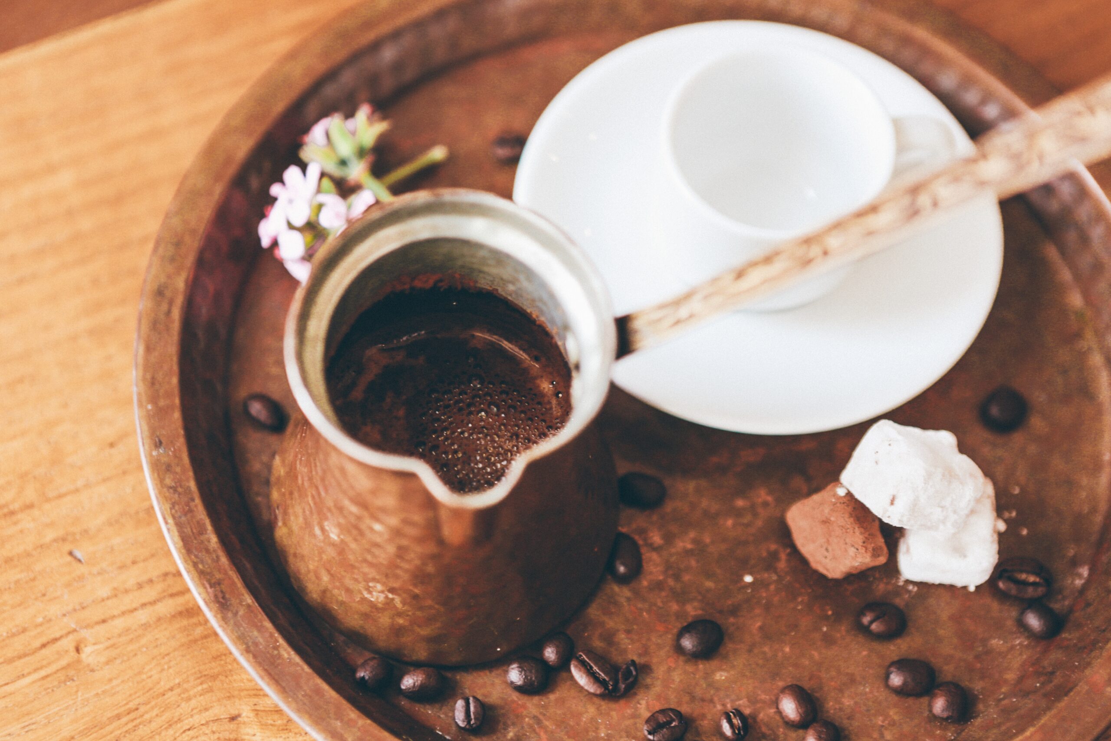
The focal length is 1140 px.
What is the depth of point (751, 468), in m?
0.300
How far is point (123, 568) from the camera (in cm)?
29.7
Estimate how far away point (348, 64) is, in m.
0.322
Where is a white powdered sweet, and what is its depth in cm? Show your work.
Location: (913, 477)
Endpoints: (852, 455), (977, 499)
Apparent span = √((977 - 852)² + (499 - 455)²) = 133 px
True span ≈ 3.2 cm
Distance from the camera = focal length · true span / apparent span = 1140 · 3.2 / 133 = 27.4 cm
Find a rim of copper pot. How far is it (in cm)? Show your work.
Location: (390, 238)
Endpoints: (287, 324), (610, 311)
Apparent span = √((610 - 287)² + (324 - 311)²) = 323 px
True span ≈ 6.4 cm
Distance from the camera = focal length · true span / apparent span = 1140 · 6.4 / 323 = 22.6 cm
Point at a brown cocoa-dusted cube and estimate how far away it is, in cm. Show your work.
Location: (836, 532)
Endpoints: (794, 503), (880, 563)
Apparent span = √((880 - 794)² + (563 - 503)²) = 105 px
True span ≈ 2.6 cm
Distance from the camera = focal length · true span / apparent span = 1140 · 2.6 / 105 = 28.2 cm
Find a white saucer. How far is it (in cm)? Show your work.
Location: (757, 348)
Endpoints: (547, 111), (937, 378)
Apparent span = √((937 - 547)² + (378 - 111)²) = 473 px
True span ≈ 12.2 cm
Distance from the camera = focal length · true span / apparent span = 1140 · 12.2 / 473 = 29.4 cm
